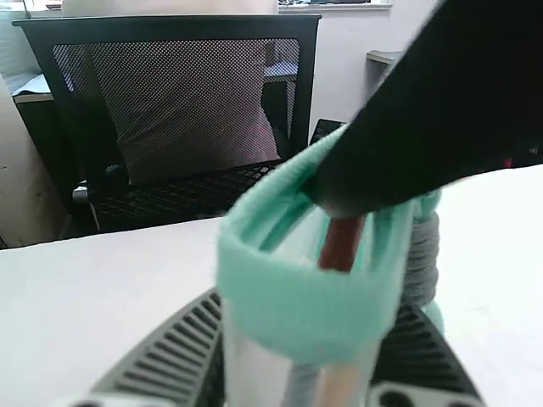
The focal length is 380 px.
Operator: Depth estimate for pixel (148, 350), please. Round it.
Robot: 12 cm, roughly.
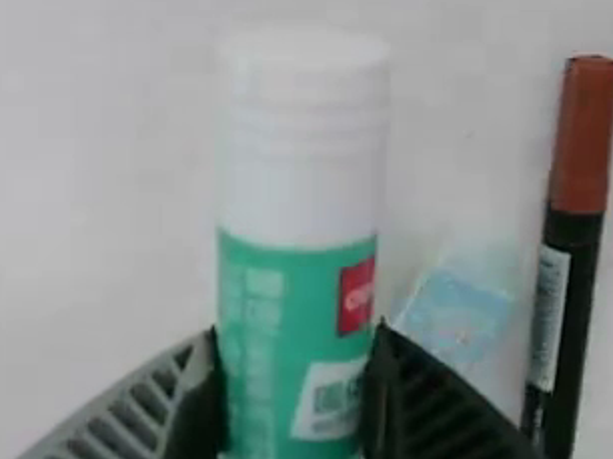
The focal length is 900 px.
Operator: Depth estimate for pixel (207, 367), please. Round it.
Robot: 12 cm, roughly.
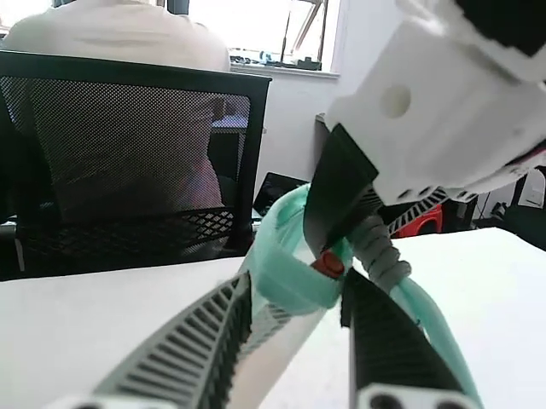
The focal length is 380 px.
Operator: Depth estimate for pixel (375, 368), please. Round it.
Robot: 9 cm, roughly.
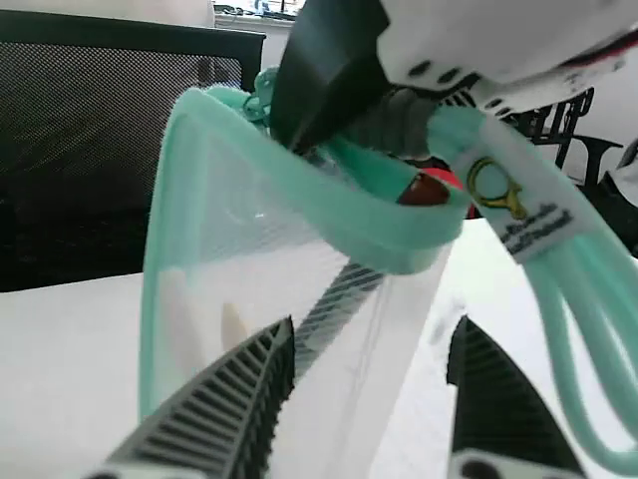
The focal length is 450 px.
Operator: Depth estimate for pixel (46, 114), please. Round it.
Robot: 59 cm, roughly.
